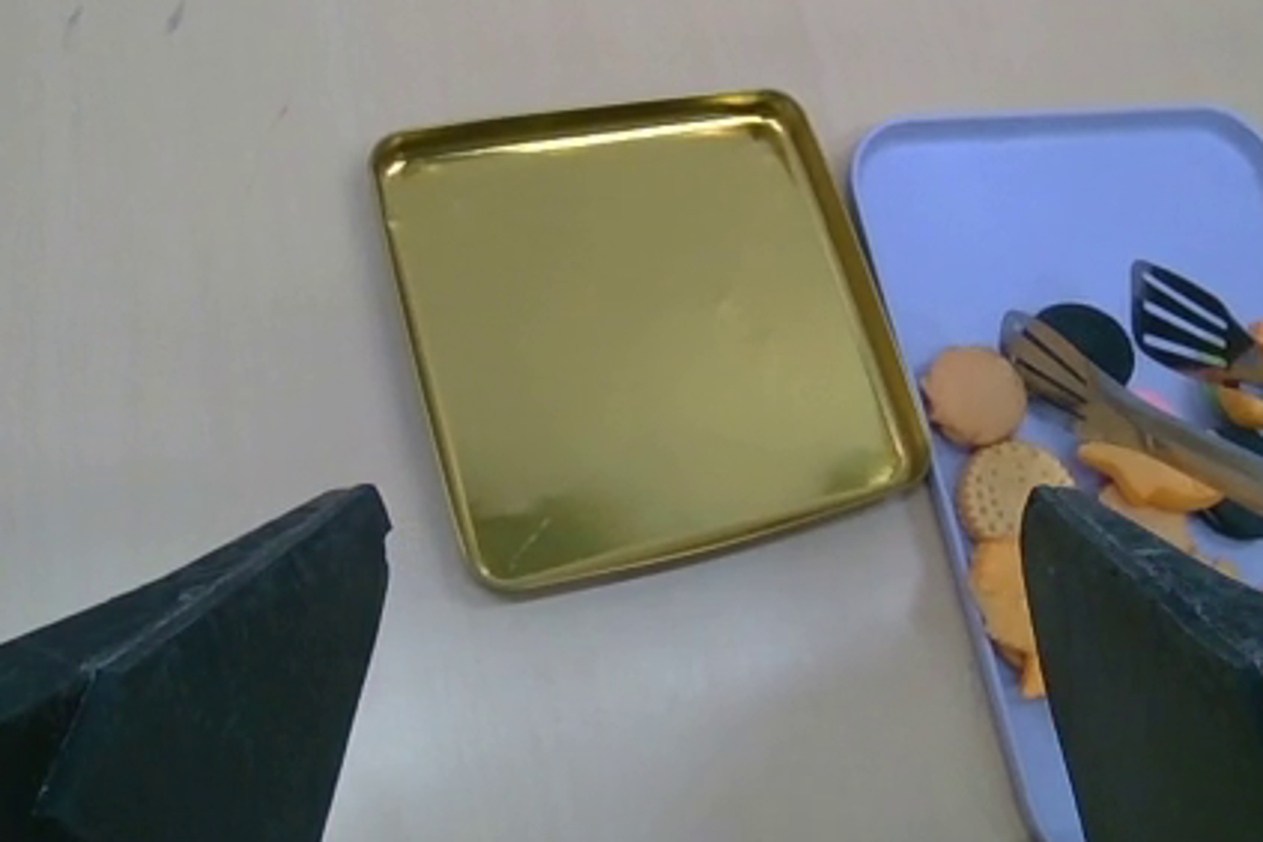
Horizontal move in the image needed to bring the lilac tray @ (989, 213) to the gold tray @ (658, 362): left.
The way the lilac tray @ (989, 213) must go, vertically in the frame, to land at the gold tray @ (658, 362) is down.
